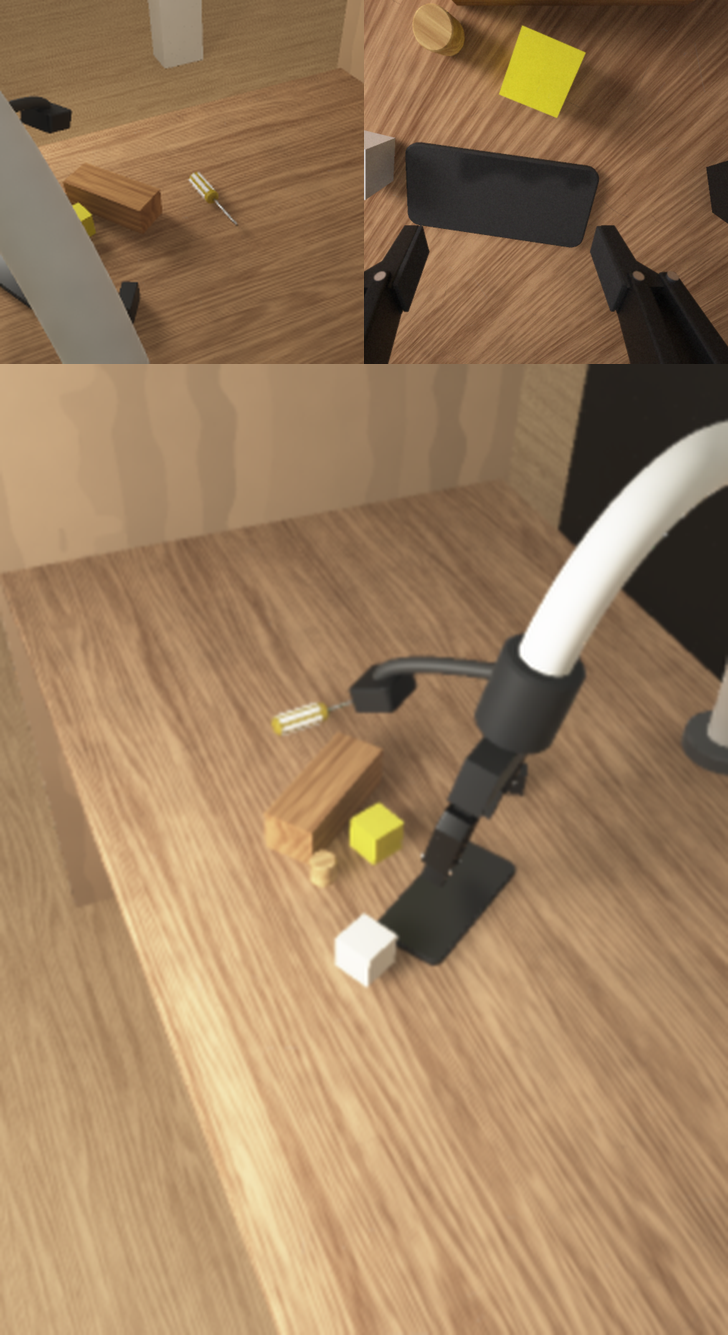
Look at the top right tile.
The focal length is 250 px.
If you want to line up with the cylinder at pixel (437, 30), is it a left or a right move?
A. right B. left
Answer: B
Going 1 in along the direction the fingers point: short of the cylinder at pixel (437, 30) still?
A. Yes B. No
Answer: A
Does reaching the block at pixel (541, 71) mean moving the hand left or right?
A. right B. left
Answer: A
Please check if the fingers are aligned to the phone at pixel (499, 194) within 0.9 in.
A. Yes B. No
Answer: A
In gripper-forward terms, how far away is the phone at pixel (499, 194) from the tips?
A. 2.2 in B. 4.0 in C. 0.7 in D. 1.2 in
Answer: A
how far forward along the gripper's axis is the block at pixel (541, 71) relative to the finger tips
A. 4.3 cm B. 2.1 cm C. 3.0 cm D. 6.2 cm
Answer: A
